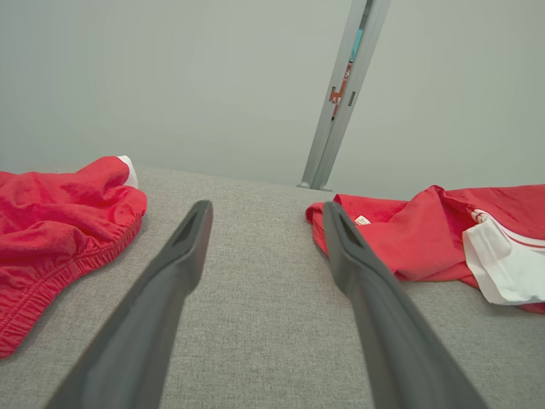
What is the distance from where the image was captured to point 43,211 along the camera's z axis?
211mm

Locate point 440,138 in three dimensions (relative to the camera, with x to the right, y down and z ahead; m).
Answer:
(0.454, -0.179, 0.764)

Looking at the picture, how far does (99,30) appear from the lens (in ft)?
1.80

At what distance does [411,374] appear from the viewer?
56 mm

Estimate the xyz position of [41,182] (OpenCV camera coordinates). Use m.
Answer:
(-0.204, -0.019, 0.230)

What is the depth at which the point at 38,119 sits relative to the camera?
0.62m

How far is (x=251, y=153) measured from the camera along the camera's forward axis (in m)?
0.73

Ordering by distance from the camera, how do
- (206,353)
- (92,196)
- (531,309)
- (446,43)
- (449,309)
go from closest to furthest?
(206,353), (92,196), (449,309), (531,309), (446,43)

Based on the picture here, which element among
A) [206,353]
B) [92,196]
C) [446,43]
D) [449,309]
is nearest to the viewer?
[206,353]

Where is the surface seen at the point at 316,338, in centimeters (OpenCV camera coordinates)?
(3.5, 10.7, 22.5)

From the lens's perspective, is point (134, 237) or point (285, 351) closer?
point (285, 351)

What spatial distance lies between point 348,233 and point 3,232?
23.9 cm

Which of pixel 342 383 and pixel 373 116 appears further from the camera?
pixel 373 116

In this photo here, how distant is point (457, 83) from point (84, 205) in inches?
32.71

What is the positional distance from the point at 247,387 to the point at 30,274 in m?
0.17

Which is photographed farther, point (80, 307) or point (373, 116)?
point (373, 116)

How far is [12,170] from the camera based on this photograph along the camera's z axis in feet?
2.23

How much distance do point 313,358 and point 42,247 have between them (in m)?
0.21

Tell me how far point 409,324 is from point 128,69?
71.9cm

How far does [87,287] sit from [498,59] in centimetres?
93.9

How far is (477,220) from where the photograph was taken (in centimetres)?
33.9

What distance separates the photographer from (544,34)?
65.4 cm

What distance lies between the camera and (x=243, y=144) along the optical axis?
28.04 inches
